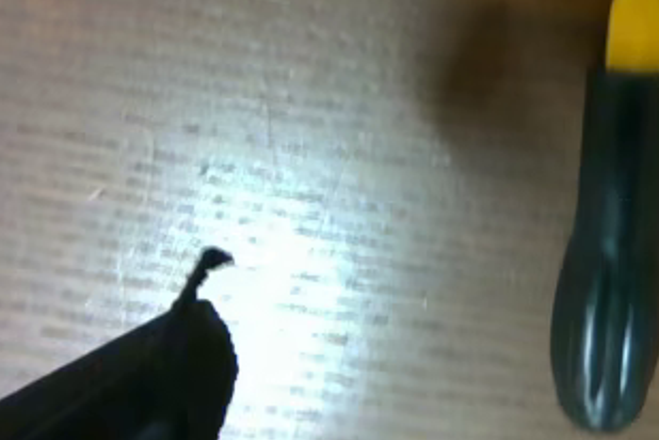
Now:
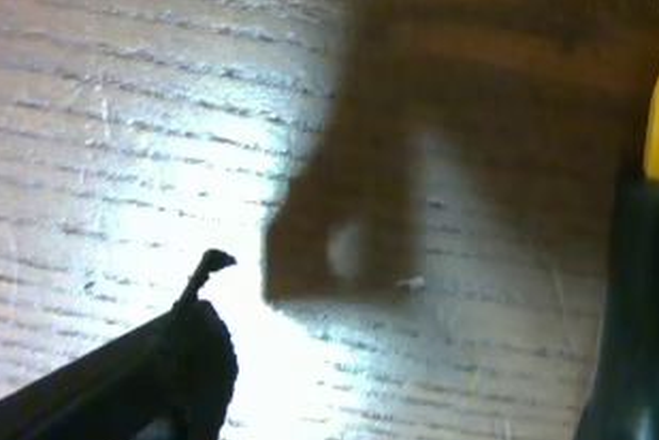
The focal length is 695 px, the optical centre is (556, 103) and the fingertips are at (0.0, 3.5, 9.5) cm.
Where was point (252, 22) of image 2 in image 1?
out of view
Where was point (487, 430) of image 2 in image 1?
[497, 278]
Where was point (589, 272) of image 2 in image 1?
[569, 149]
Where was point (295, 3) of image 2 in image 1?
out of view
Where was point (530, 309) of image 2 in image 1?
[527, 181]
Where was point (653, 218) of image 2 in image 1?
[613, 95]
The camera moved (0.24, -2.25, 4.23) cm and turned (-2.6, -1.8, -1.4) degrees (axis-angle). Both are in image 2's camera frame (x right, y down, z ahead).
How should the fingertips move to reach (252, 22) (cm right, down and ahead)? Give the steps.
Match in image 1: out of view, so can't triangulate
Depth by eye ≈ 9.8 cm
Right of the camera = (x - centre x) · depth / focal length = (252 - 556) · 9.8 / 695 = -4.3 cm
Down from the camera = (y - centre y) · depth / focal length = (22 - 103) · 9.8 / 695 = -1.1 cm
Offset = (right, down, depth) - fingertips = (-4.3, -1.1, 9.8) - (0.0, 3.5, 9.5) = (-4.3, -4.6, 0.3) cm
Between the fingers? no
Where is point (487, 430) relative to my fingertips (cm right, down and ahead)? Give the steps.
Match in image 1: (497, 278)
Lens distortion: small
Corrected for the turn = (497, 278) rotated by (2.6, 1.8, 1.4) degrees = (516, 243)
Parallax in y = 243 - 430 = -187 px
Pixels from centre = 243 - 103 = 140 px
Depth = (focal length · move down - pixels from centre · move ahead) / parallax = (695 · (-2.25) - 140 · 4.23) / (-187) = (-1563.75 - 592.2) / (-187) = -2155.95 / (-187) = 11.5 cm
Right of the camera = (x - centre x) · depth / focal length = (487 - 556) · 11.5 / 695 = -1.1 cm
Down from the camera = (y - centre y) · depth / focal length = (430 - 103) · 11.5 / 695 = 5.4 cm
Offset = (right, down, depth) - fingertips = (-1.1, 5.4, 11.5) - (0.0, 3.5, 9.5) = (-1.1, 1.9, 2.0) cm
Between the fingers? no
